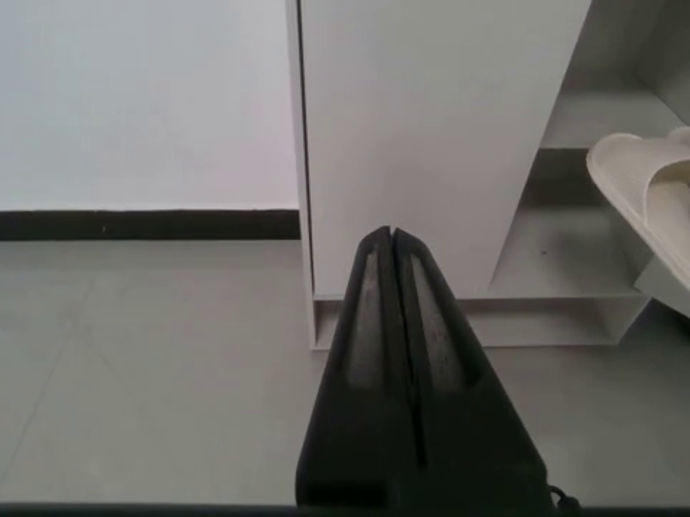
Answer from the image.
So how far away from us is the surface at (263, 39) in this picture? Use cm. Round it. 54 cm
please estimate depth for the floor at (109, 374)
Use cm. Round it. 60 cm
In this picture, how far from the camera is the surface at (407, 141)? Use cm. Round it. 40 cm
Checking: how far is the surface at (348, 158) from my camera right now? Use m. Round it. 0.41 m
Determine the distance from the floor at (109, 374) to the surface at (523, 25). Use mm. 598 mm
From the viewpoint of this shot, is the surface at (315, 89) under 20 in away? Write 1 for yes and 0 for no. 1
